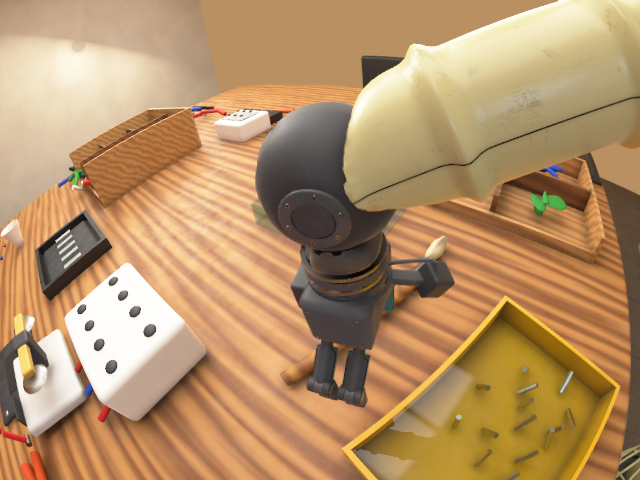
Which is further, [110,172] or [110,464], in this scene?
[110,172]

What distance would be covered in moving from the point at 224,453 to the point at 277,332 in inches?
10.11

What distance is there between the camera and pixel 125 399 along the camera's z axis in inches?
15.02

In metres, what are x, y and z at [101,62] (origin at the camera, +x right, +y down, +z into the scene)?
(-2.159, -1.754, 2.005)

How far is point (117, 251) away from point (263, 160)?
93.2 cm

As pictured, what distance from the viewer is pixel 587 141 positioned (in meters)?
0.083

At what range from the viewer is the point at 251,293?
2.117 feet

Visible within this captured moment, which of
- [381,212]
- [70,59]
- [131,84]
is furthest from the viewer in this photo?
[131,84]

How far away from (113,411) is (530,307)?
0.900 meters

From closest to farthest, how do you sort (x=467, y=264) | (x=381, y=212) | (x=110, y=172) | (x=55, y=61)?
(x=381, y=212) → (x=467, y=264) → (x=110, y=172) → (x=55, y=61)

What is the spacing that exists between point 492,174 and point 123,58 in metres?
3.458

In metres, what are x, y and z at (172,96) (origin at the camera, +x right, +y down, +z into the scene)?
(-1.685, -1.639, 2.838)

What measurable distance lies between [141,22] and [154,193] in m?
2.619

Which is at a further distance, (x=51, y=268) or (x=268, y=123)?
(x=268, y=123)

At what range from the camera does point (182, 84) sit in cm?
287.3

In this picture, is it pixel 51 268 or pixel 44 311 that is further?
pixel 51 268

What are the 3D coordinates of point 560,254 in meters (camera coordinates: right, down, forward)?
(0.636, 0.038, 0.607)

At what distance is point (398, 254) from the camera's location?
0.686 m

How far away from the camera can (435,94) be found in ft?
0.310

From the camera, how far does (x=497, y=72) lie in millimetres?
85

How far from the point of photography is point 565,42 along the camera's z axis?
0.217 ft

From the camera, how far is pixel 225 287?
666mm

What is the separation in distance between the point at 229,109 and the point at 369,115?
82.34 inches
